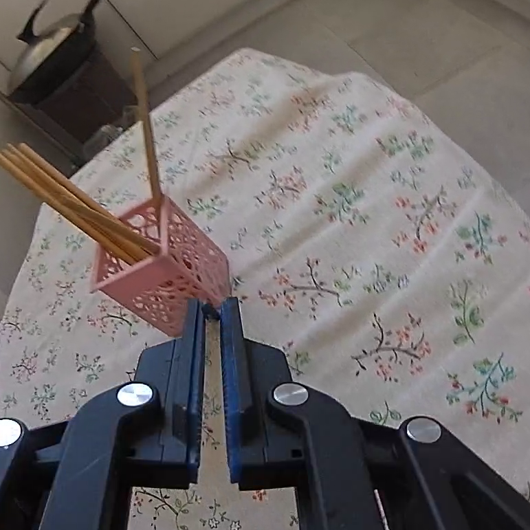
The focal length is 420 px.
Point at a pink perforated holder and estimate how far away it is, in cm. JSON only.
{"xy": [157, 289], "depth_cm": 33.2}
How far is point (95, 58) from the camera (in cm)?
106.8
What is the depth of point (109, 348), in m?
0.420
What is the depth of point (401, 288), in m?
0.289
